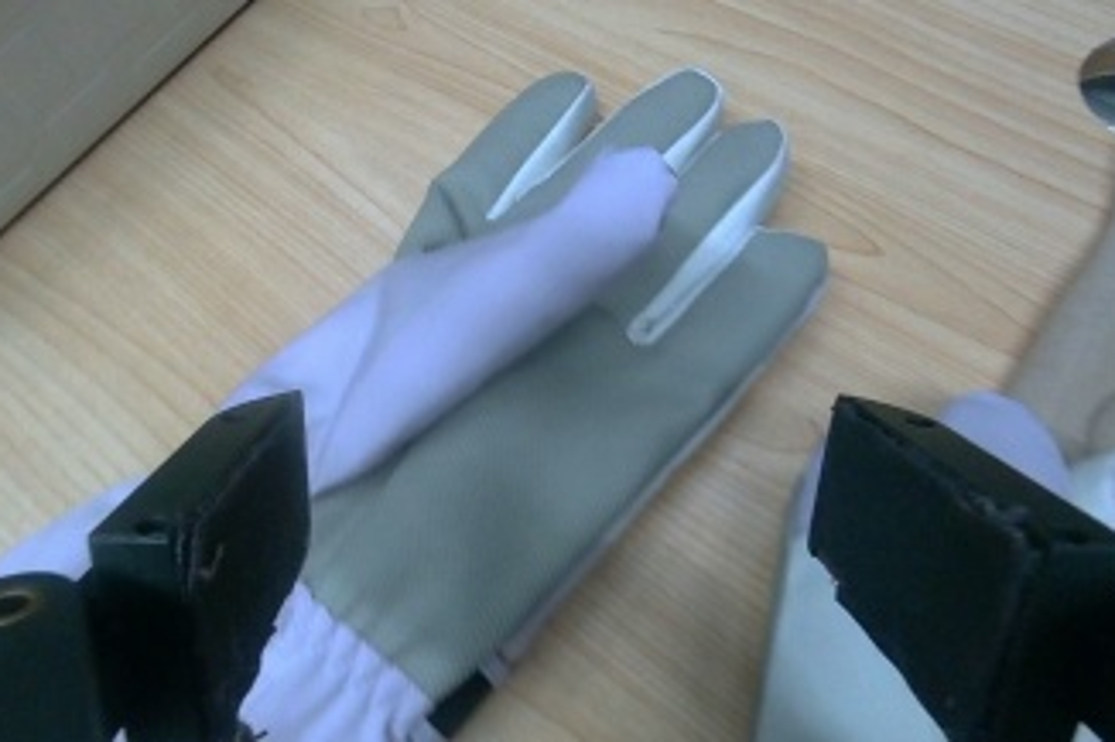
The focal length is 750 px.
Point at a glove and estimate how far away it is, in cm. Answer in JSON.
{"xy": [470, 511], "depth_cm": 17.0}
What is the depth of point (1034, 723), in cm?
6.9
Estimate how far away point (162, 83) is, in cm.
28.6
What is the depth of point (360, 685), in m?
0.157
